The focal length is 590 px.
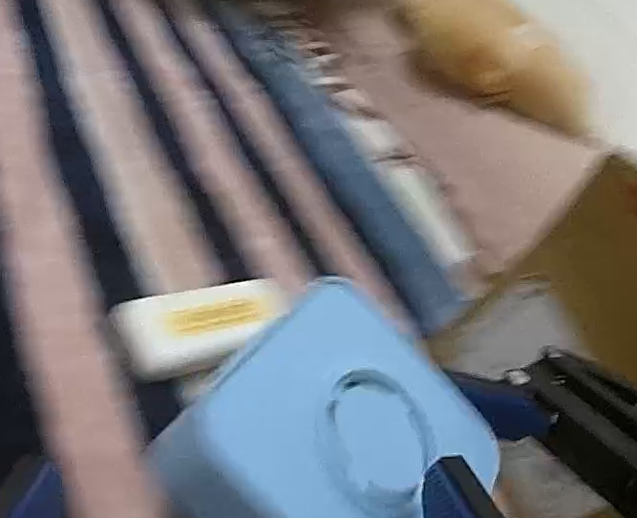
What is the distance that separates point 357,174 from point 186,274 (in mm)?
229

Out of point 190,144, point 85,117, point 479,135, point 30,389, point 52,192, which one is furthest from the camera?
point 479,135

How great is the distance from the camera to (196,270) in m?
0.290

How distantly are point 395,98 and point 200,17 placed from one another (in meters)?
0.215

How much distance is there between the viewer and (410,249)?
0.439 meters

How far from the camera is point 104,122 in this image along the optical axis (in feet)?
1.094

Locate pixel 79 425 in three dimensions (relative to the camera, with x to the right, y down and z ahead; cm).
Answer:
(-8.7, 6.1, 19.5)

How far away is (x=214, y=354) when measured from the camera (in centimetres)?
24.4

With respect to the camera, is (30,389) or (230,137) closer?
(30,389)

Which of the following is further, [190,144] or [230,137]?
[230,137]

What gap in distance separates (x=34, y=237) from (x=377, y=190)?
0.974ft

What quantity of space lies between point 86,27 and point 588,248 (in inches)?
15.18

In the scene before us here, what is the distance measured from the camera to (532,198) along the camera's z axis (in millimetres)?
492

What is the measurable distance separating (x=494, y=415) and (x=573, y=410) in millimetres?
27

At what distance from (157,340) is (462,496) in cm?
16.0

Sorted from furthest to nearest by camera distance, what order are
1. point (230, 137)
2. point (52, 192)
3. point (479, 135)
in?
point (479, 135)
point (230, 137)
point (52, 192)

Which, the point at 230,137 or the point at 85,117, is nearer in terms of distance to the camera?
the point at 85,117

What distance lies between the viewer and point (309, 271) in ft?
1.138

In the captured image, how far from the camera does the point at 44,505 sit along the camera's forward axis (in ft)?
0.305

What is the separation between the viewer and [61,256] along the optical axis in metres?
0.244

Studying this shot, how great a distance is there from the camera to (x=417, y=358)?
0.178 meters

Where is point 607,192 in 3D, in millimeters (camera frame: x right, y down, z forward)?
(141, -34, 259)

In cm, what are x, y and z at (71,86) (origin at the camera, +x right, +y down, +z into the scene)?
(-15.5, -11.4, 34.1)
